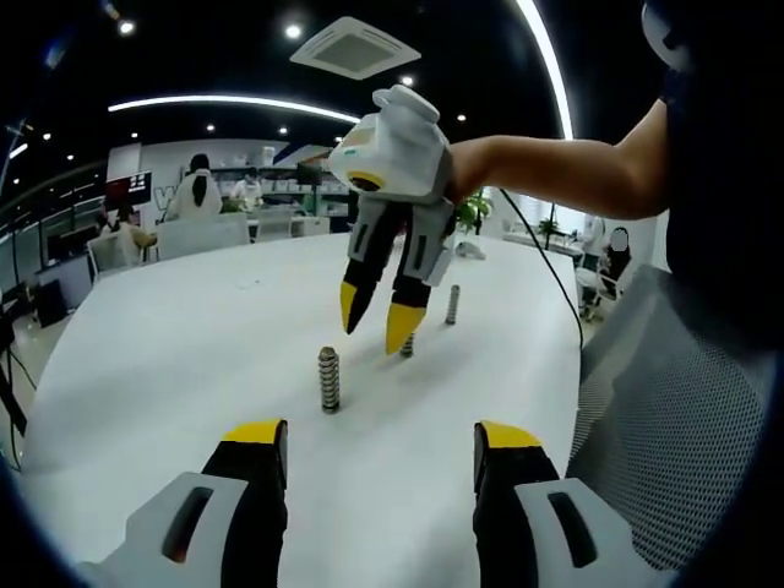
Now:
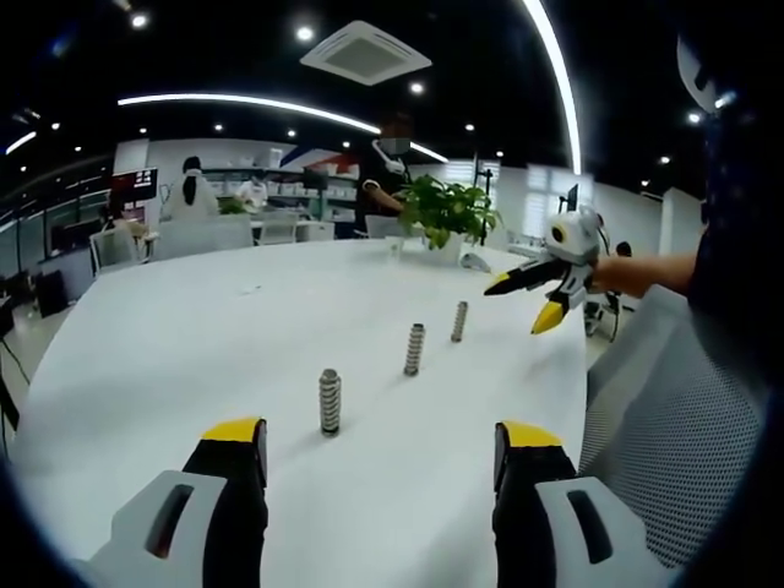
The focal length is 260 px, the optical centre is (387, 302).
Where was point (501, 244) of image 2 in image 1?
[496, 232]
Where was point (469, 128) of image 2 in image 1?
[461, 118]
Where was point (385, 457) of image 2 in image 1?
[383, 431]
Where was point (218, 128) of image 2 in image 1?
[210, 128]
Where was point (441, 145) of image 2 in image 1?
hidden
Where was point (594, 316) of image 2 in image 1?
[592, 302]
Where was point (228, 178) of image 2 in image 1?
[222, 178]
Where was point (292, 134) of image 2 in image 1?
[284, 131]
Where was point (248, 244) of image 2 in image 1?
[244, 242]
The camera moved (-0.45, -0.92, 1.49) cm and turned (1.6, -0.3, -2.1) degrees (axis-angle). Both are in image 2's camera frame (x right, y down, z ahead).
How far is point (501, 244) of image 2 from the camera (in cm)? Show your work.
In image 1: (496, 232)
Lens distortion: too large to triangulate
Depth: about 400.1 cm
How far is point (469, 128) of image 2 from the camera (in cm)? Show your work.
In image 1: (461, 118)
Lens distortion: too large to triangulate
Depth: about 363.3 cm
